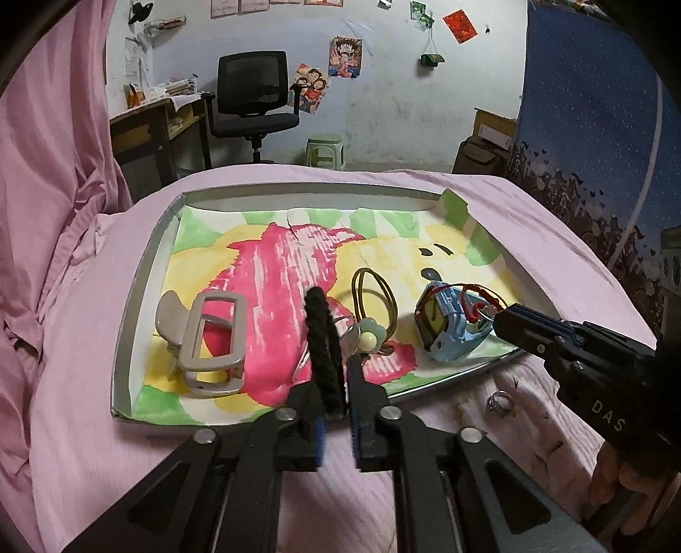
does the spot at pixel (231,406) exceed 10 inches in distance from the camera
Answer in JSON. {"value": false}
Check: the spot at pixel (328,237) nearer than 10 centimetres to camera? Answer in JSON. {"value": false}
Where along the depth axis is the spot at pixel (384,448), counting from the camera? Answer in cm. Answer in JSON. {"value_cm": 6.5}
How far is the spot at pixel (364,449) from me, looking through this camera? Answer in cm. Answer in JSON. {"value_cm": 6.4}
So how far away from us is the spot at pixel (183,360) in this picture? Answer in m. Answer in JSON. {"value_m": 0.111}
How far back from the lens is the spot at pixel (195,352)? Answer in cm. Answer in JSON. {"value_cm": 12.0}
